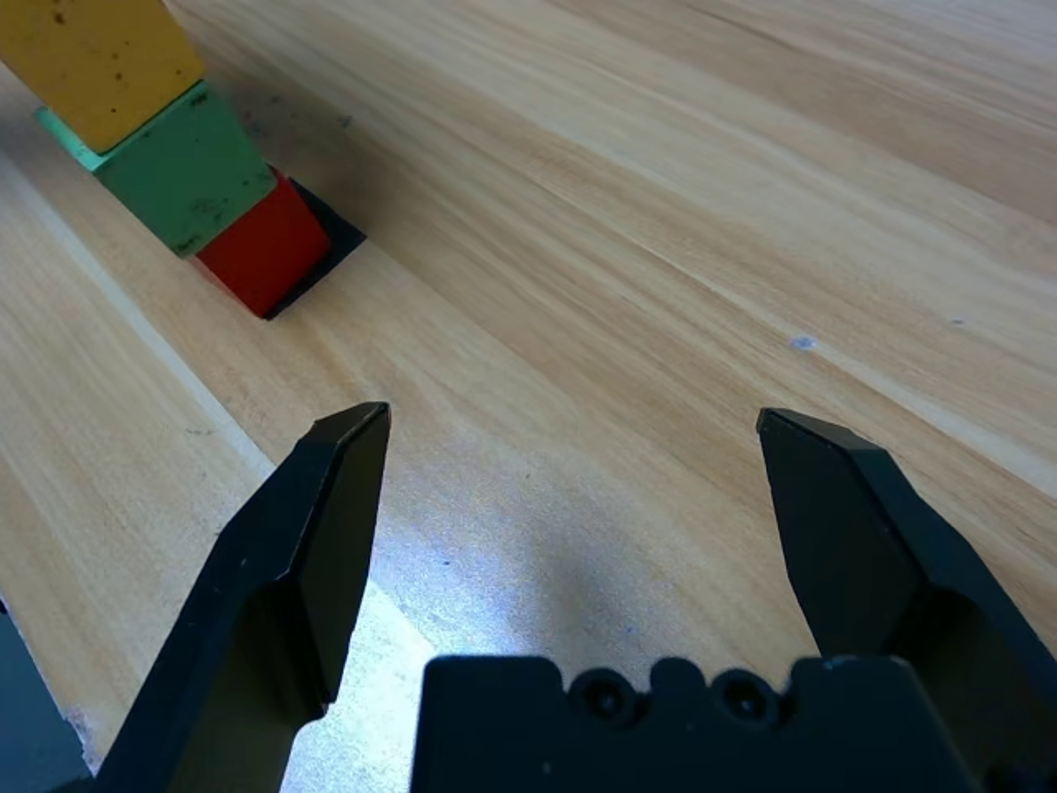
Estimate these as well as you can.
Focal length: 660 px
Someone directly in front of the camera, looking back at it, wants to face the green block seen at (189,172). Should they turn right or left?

right

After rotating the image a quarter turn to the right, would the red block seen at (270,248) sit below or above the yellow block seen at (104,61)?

below

